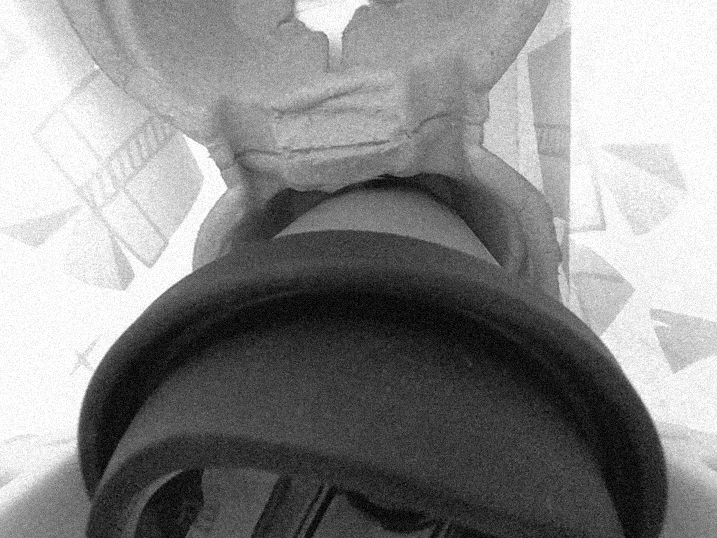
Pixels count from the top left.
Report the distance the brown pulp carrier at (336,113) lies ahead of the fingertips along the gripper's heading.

About 72 millimetres.

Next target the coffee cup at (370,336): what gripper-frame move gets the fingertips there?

Travel 1 millimetre right, 36 millimetres up and 16 millimetres back.

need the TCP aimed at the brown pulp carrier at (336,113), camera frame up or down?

Go up to aim at the brown pulp carrier at (336,113).

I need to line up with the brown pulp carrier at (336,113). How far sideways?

I'd say 7 millimetres left.

